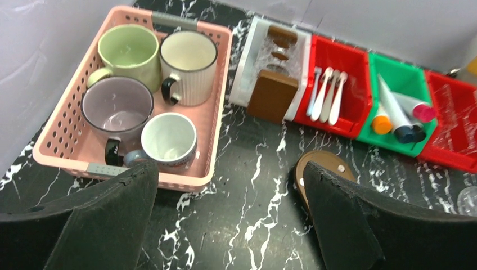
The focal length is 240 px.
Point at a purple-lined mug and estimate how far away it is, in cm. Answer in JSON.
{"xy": [118, 100], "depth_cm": 36.4}
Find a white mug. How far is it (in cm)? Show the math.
Position in the image: (188, 49)
Opposite edges: (188, 30), (188, 105)
Apparent span = 105 - 30 = 75 px
Real span ≈ 12.1 cm
Distance from the camera = focal length * real span / apparent span = 240 * 12.1 / 75 = 38.7 cm
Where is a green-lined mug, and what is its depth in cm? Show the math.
Position in the image: (128, 45)
Opposite edges: (99, 55), (158, 59)
Apparent span = sqrt((158 - 99)^2 + (59 - 55)^2) = 59 px
Real span ≈ 8.7 cm
Distance from the camera = focal length * real span / apparent span = 240 * 8.7 / 59 = 35.4 cm
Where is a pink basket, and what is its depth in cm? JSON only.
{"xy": [68, 147], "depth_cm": 33.2}
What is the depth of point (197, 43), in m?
0.40
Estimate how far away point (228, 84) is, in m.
0.48
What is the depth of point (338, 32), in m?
0.62
